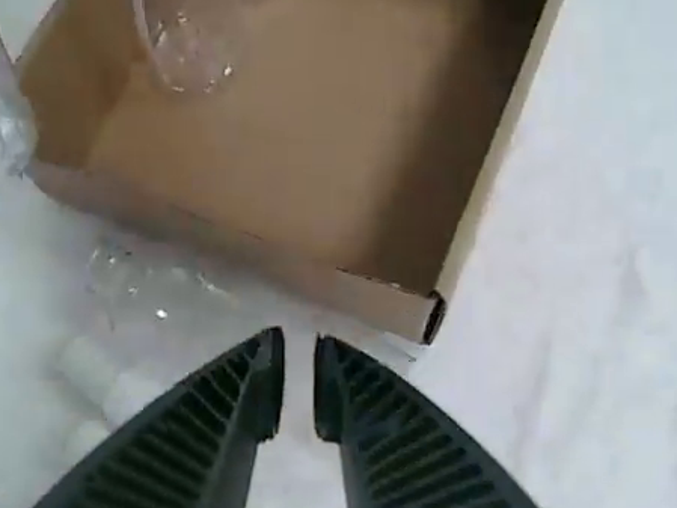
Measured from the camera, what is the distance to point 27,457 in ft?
0.767

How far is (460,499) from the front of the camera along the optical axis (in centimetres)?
9.0

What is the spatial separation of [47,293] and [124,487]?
18.8 cm

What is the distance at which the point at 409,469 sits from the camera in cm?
9.7

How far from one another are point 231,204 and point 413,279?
0.265 ft

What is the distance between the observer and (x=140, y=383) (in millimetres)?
242

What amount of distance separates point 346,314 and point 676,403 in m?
0.118

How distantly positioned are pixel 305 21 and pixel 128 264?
0.140 metres

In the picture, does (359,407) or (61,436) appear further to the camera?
(61,436)

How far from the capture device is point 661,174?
27.9cm

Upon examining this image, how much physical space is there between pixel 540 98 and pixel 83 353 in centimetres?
21.2

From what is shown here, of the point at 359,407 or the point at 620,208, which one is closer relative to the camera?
the point at 359,407

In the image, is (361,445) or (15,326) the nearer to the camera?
(361,445)

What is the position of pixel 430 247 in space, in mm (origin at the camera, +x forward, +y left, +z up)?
(272, -37, 2)

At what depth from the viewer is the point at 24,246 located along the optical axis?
0.269m

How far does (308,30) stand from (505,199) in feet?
0.398

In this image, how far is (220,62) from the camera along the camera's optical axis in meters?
0.306

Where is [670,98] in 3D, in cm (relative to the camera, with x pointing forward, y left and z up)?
(29.4, -14.1, 6.6)

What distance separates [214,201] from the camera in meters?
0.279

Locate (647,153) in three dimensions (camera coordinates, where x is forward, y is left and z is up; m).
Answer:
(0.284, -0.127, 0.041)

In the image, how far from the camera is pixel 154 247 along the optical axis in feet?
0.867
